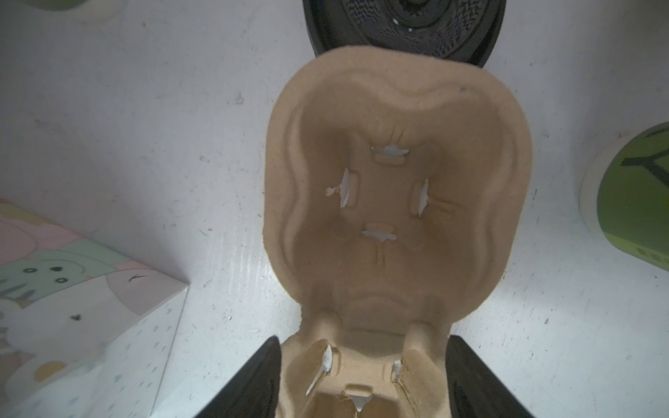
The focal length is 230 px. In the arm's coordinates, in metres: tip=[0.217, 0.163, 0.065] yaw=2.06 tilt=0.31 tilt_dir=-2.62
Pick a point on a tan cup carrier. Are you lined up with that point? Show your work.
Tan cup carrier: pixel (394, 202)
Where the gripper would land: (355, 341)
Offset right in the picture ≈ 0.021 m
Offset up in the picture ≈ 0.052 m
Picture right, in the arm's axes = (cos(yaw), sin(yaw)) = (cos(2.06), sin(2.06)) = (-0.470, 0.883)
Picture up, in the arm's axes = (-sin(yaw), cos(yaw)) = (-0.883, -0.470)
Move = offset right · picture right + offset up · picture up = 0.021 · (-0.470, 0.883) + 0.052 · (-0.883, -0.470) = (-0.056, -0.006) m
Goal = tip + move = (0.217, 0.163) + (-0.056, -0.006) = (0.161, 0.157) m
Distance to move = √((-0.056)² + (-0.006)²) = 0.056 m
Lined up (within 0.02 m)? 0.056 ≥ 0.02, so no
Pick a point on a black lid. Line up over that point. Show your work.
Black lid: pixel (405, 22)
Where the gripper would land: (355, 341)
Offset right in the picture ≈ 0.017 m
Offset up in the picture ≈ 0.122 m
Picture right, in the arm's axes = (cos(yaw), sin(yaw)) = (cos(2.06), sin(2.06)) = (-0.470, 0.883)
Picture up, in the arm's axes = (-sin(yaw), cos(yaw)) = (-0.883, -0.470)
Move = offset right · picture right + offset up · picture up = 0.017 · (-0.470, 0.883) + 0.122 · (-0.883, -0.470) = (-0.116, -0.042) m
Goal = tip + move = (0.217, 0.163) + (-0.116, -0.042) = (0.101, 0.121) m
Distance to move = √((-0.116)² + (-0.042)²) = 0.123 m
Lined up to begin with (within 0.02 m)? 0.123 ≥ 0.02, so no
